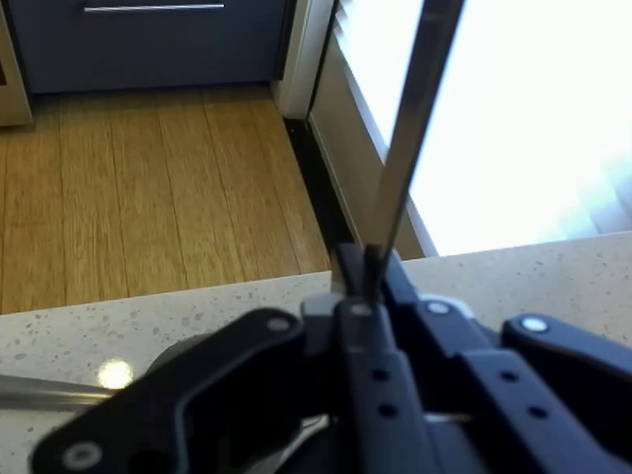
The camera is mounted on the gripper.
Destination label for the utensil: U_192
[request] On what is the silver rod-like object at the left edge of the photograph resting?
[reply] A speckled pale countertop
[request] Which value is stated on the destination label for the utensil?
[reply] The stated value is U_192.
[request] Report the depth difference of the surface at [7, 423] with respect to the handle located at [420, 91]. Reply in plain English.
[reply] About 13.7 centimetres further away.
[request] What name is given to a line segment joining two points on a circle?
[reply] A chord
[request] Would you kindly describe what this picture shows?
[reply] The picture shows a black gripper holding a narrow metallic object over a speckled light-coloured counter, with a wooden floor, a dark drawer front and a bright glazed area beyond.
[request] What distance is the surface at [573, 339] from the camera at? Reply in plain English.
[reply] About 12.2 centimetres.
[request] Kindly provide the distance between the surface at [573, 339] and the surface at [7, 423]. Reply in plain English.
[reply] They're about 24.9 centimetres apart.
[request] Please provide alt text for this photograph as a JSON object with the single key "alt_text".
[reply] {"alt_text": "A black gripper holding a thin metallic object above a speckled pale countertop, with a wooden floor beyond"}
